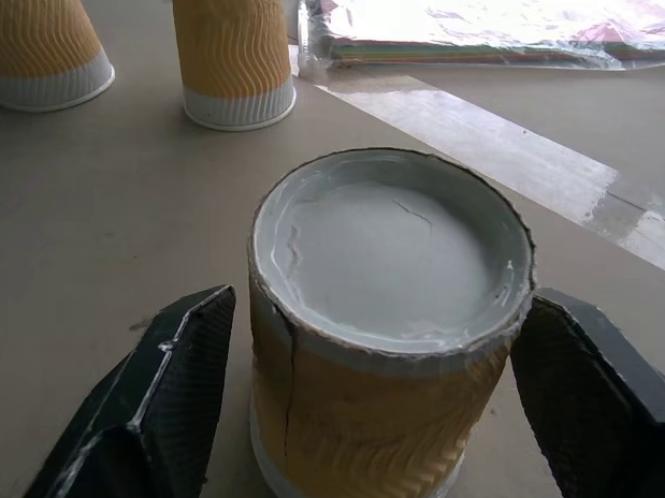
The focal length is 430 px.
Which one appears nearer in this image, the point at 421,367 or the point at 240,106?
the point at 421,367

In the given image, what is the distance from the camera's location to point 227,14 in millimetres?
198

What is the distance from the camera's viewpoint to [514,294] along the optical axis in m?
0.074

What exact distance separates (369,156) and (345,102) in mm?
183

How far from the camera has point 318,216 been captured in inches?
3.43

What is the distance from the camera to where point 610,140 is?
0.796ft

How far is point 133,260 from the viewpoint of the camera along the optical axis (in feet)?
0.566

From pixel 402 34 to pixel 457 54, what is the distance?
4.1 cm

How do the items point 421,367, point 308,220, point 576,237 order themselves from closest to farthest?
point 421,367 < point 308,220 < point 576,237

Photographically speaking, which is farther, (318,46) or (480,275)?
(318,46)

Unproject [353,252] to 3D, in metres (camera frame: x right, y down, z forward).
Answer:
(0.004, 0.001, 0.081)

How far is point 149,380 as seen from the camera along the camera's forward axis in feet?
0.203

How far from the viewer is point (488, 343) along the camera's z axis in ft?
0.222

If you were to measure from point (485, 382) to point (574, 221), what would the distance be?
0.152 meters

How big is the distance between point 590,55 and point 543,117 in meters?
0.096

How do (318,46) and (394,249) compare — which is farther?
(318,46)

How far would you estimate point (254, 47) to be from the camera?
0.697 ft

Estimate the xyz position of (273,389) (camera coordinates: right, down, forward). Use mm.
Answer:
(-12, 28, 83)

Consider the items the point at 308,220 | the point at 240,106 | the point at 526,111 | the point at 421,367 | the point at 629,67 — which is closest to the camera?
the point at 421,367

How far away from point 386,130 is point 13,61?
0.208 m

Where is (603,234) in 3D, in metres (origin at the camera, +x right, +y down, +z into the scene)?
(0.123, -0.007, 0.190)

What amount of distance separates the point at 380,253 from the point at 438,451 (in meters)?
0.043

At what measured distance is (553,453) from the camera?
77mm
